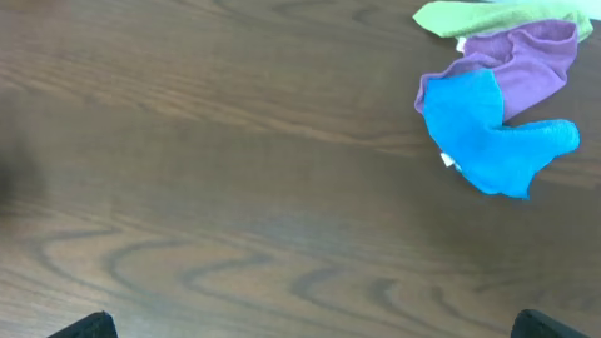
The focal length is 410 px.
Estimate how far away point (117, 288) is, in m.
0.487
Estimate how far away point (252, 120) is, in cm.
59.1
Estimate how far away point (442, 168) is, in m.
0.578
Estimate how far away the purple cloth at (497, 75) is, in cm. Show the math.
True size: about 13.5 cm
Edges: (487, 34), (508, 118)
Apparent size = sqrt((508 - 487)^2 + (118 - 34)^2) = 87 px
Depth = focal length * true size / apparent size = 410 * 13.5 / 87 = 63.6 cm
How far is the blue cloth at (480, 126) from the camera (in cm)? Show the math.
True size: about 18.9 cm
Edges: (426, 92), (543, 167)
Apparent size = sqrt((543 - 426)^2 + (167 - 92)^2) = 139 px
Depth = focal length * true size / apparent size = 410 * 18.9 / 139 = 55.7 cm
